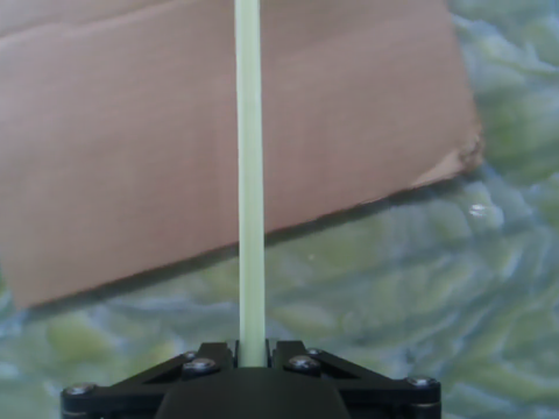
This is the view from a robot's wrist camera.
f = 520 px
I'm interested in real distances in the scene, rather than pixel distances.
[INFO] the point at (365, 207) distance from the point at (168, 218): 117 millimetres
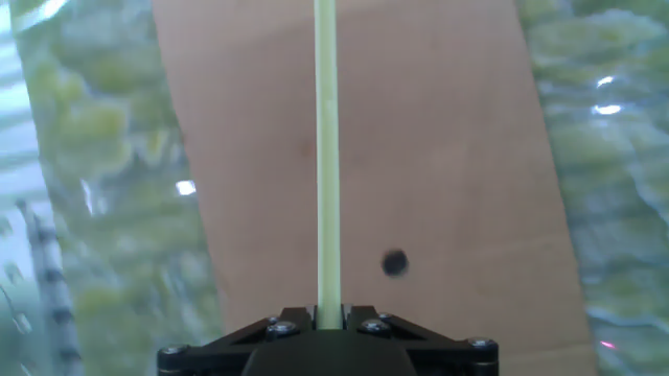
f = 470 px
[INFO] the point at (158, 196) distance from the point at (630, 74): 374 millimetres
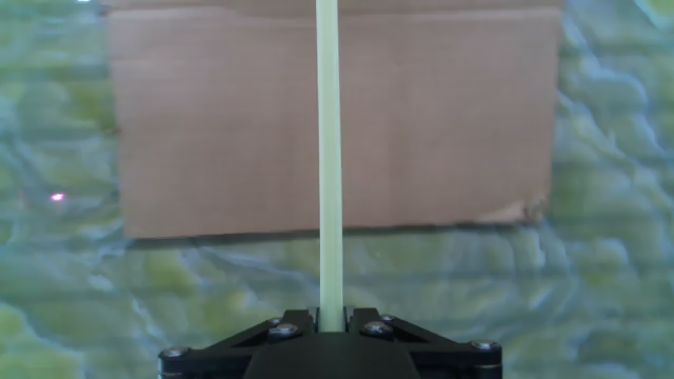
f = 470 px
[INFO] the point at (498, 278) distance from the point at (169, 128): 250 millimetres
